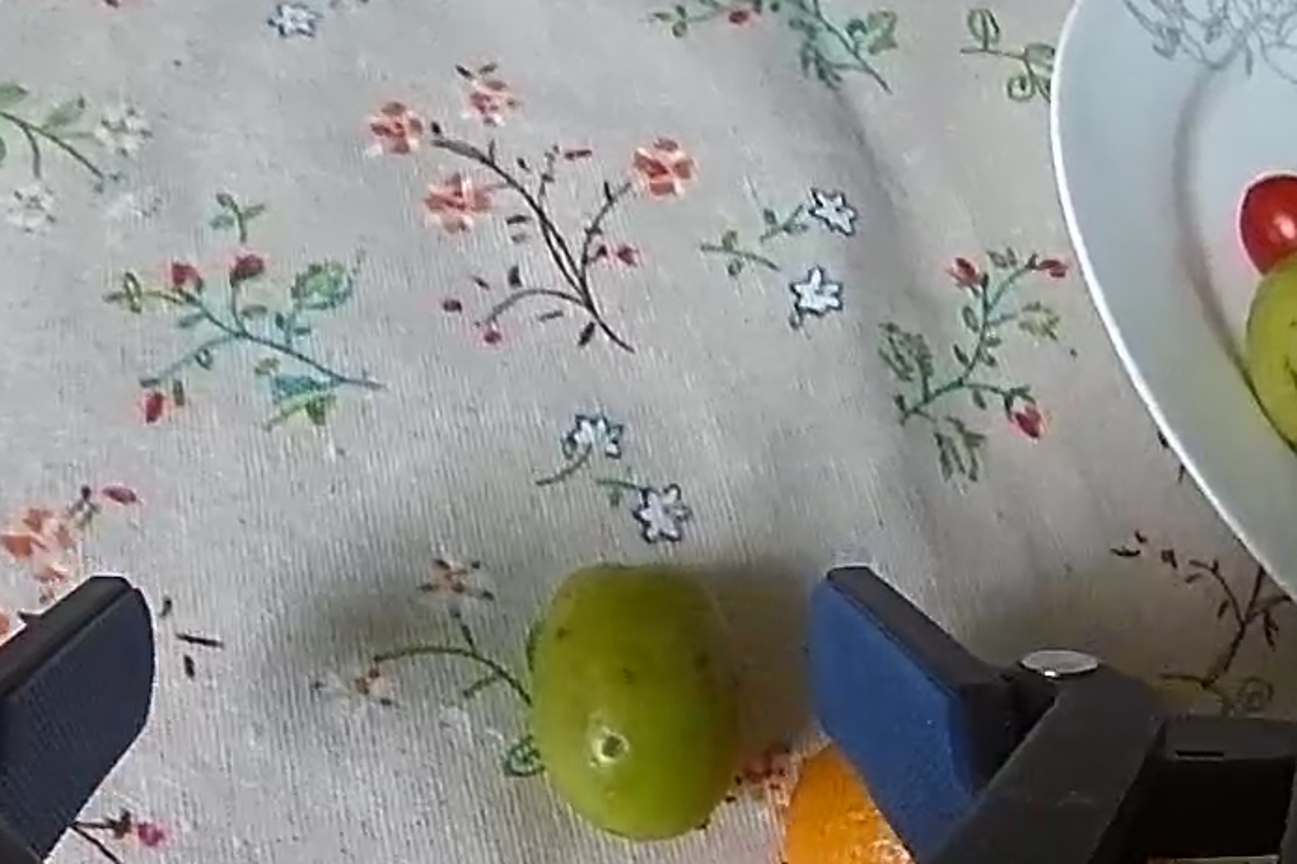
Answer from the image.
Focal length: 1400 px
Across, is the green fruit located at (x=627, y=680) bigger than 0.01 m? (Y/N)
Y
Ranking the white round plate located at (x=1228, y=56) and the green fruit located at (x=627, y=680) by distance from the camera, which comes out farther?
the white round plate
